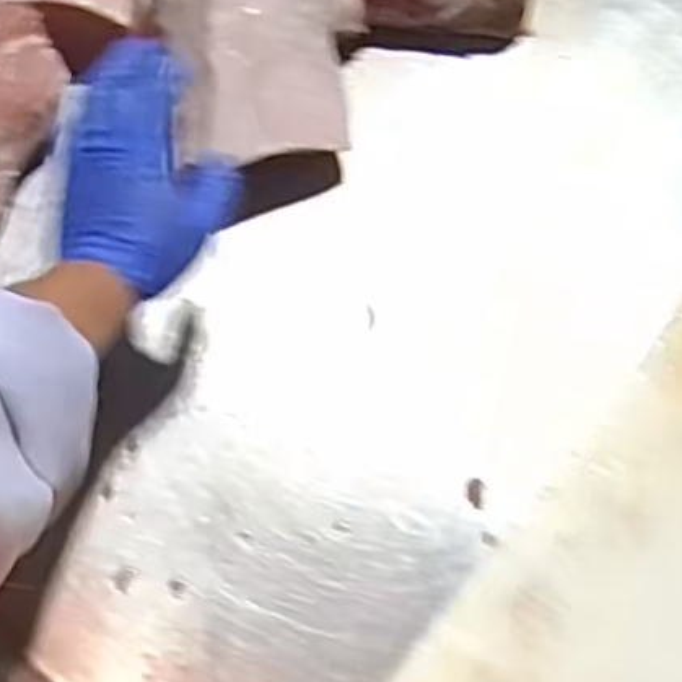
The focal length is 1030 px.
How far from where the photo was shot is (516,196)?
0.778 m

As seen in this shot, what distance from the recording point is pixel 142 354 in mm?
691

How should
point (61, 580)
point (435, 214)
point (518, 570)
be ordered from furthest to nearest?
point (435, 214)
point (61, 580)
point (518, 570)

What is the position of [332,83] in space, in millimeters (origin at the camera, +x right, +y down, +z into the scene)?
(-6, -184, 736)

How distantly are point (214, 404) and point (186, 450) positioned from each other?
0.116ft

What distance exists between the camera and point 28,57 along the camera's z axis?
0.703m

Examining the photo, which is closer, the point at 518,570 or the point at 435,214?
the point at 518,570

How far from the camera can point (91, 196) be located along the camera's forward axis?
583 millimetres

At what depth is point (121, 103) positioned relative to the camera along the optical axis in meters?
0.576

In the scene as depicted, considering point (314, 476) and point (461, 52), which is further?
point (461, 52)

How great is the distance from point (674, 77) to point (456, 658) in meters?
0.537

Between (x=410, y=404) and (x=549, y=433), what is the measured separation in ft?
0.297

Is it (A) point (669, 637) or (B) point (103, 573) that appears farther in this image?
(B) point (103, 573)

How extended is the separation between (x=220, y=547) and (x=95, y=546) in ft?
0.261

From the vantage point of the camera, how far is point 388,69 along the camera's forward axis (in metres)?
0.792

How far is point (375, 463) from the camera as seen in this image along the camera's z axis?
66.5 centimetres

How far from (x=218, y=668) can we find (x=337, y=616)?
7.9cm

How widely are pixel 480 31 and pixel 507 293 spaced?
0.696 feet

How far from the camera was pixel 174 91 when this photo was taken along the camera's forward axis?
69.7 centimetres

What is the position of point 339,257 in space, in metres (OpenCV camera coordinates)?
(-0.001, -0.059, 0.732)

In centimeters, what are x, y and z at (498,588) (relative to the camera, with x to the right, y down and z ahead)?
(7.1, 11.2, 47.0)

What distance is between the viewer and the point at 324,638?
2.046ft

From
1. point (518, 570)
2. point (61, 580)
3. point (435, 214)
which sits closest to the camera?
point (518, 570)
